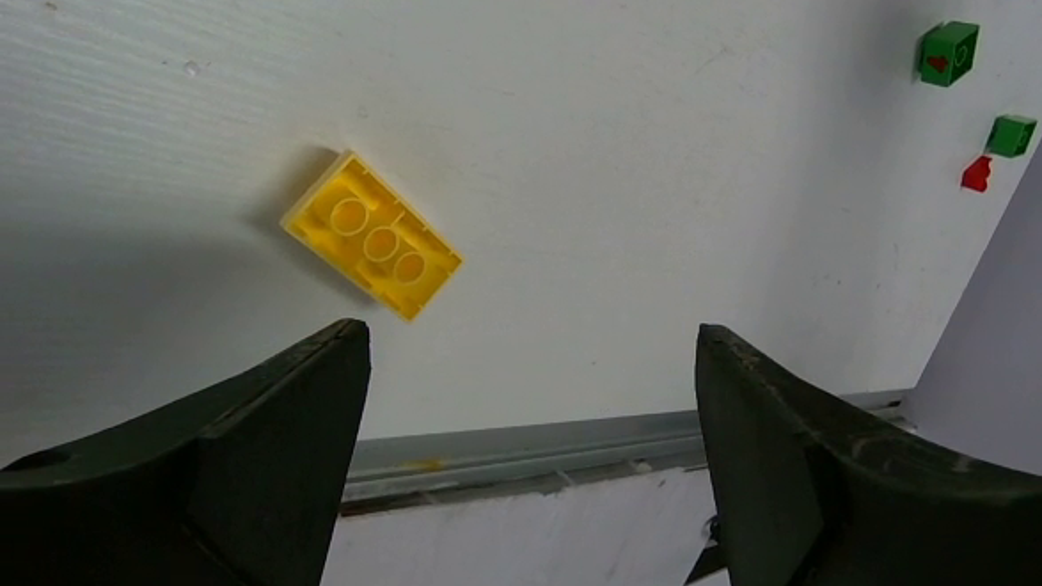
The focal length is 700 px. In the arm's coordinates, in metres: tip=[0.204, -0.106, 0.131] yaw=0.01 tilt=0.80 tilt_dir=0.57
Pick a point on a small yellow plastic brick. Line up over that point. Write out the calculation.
Small yellow plastic brick: pixel (371, 233)
Spot straight below the gripper: (328, 196)
Offset right in the picture ~ 0.013 m
Offset up in the picture ~ -0.016 m
Picture right, in the arm's axes = (cos(yaw), sin(yaw)) = (cos(0.01), sin(0.01)) = (1.000, 0.010)
Picture up, in the arm's axes = (-sin(yaw), cos(yaw)) = (-0.010, 1.000)
Move = offset right * picture right + offset up * picture up = 0.013 * (1.000, 0.010) + (-0.016) * (-0.010, 1.000) = (0.013, -0.016) m
New position = tip + move = (0.204, -0.106) + (0.013, -0.016) = (0.217, -0.122) m
Distance to move = sqrt(0.013**2 + (-0.016)**2) = 0.021 m
Lined up already (within 0.02 m)? 0.021 >= 0.02, so no
